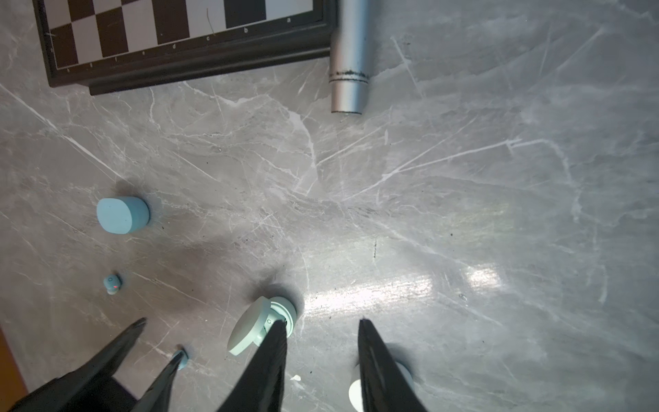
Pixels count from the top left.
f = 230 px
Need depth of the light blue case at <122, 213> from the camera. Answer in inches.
Approximately 10.5 inches

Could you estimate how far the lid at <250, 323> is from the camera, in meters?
Approximately 0.209 meters

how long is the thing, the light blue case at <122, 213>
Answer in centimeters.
Approximately 6.2 centimeters

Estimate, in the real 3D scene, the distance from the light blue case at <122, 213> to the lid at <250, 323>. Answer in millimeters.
Approximately 198 millimeters

